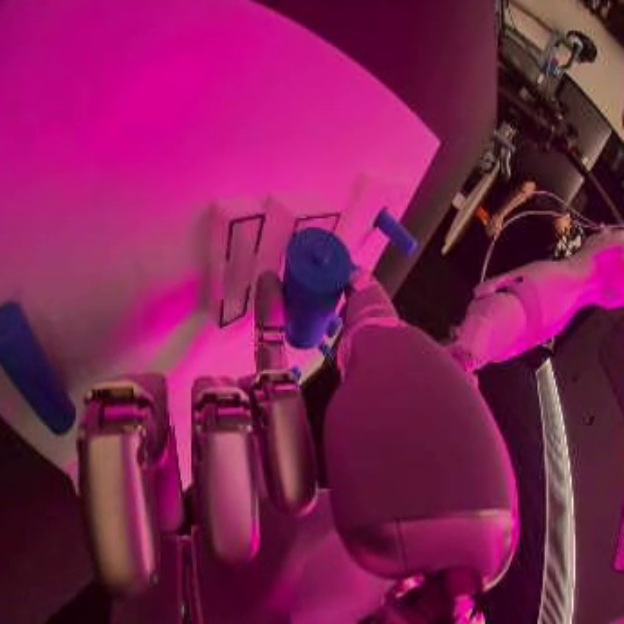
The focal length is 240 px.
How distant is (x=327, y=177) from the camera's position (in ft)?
0.478

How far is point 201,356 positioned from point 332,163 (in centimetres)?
12.9

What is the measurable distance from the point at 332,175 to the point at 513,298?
0.371 m

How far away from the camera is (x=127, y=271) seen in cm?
8.0

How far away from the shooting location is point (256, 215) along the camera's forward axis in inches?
4.09

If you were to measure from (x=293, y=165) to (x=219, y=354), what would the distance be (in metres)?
0.111

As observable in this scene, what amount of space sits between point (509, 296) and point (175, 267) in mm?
455

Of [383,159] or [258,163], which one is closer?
[258,163]

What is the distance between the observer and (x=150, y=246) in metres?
0.083

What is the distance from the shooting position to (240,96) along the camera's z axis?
0.078 metres

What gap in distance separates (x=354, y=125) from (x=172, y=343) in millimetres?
147

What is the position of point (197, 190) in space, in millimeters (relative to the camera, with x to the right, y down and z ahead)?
(-45, -40, 88)

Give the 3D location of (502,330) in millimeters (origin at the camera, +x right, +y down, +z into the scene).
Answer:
(305, 15, 317)

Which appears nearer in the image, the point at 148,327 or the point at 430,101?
the point at 148,327

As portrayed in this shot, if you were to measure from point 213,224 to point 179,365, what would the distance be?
75 millimetres

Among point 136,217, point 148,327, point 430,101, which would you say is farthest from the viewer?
point 430,101

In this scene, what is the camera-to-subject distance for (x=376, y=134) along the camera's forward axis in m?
0.154

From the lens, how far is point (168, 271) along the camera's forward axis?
97mm

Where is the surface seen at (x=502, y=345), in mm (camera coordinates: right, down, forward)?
(308, 34, 318)

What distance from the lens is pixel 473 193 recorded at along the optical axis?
4.407 ft

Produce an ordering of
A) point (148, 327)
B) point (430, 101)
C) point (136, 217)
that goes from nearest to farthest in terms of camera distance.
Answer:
point (136, 217), point (148, 327), point (430, 101)

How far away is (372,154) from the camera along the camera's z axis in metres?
0.167

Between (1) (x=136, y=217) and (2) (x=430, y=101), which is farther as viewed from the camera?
(2) (x=430, y=101)
